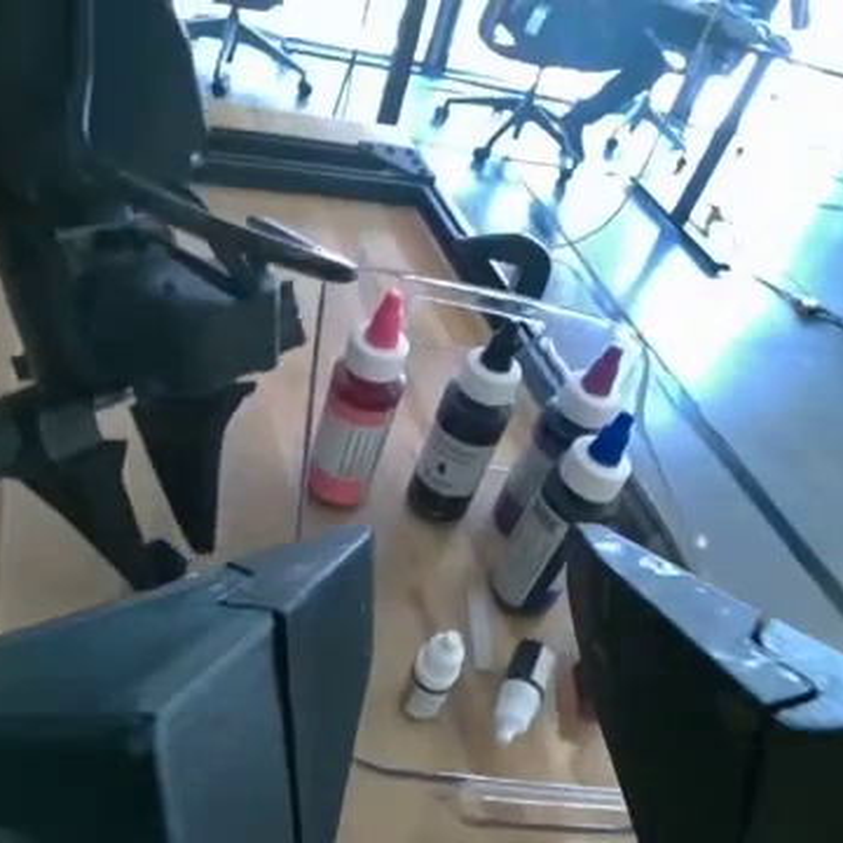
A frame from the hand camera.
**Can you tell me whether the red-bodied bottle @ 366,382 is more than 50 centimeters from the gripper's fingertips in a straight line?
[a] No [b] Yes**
a

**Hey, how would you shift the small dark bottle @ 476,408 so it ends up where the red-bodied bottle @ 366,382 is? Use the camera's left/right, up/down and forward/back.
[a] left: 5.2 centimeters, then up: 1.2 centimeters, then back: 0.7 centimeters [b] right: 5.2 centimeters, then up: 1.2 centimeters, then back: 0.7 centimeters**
a

